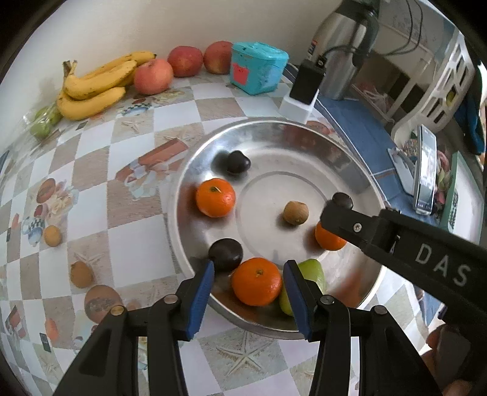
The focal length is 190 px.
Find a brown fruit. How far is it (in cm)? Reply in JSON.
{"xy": [296, 212], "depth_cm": 17.5}
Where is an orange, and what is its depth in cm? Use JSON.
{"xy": [256, 279], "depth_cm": 13.3}
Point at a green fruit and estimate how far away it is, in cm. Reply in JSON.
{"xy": [312, 270], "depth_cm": 14.5}
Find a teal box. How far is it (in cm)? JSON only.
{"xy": [257, 65], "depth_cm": 22.5}
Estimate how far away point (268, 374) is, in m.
0.127
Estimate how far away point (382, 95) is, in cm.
37.8
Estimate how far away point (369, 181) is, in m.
0.198
